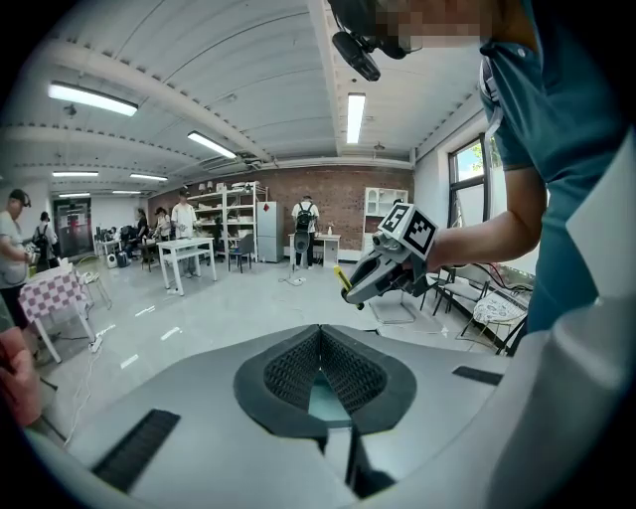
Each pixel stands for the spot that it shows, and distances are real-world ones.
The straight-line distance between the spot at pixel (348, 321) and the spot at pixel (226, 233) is 4.1 meters.
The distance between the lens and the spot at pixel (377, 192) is 3.6 meters.
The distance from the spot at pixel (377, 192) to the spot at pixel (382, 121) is 1.7 meters.
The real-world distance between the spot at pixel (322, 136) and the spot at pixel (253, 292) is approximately 3.5 meters.
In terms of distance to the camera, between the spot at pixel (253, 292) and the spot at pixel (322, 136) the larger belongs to the spot at pixel (322, 136).
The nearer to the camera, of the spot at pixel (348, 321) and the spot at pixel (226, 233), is the spot at pixel (348, 321).
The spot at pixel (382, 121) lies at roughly 2.2 meters from the camera.
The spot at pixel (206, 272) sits 2.9 meters from the camera.
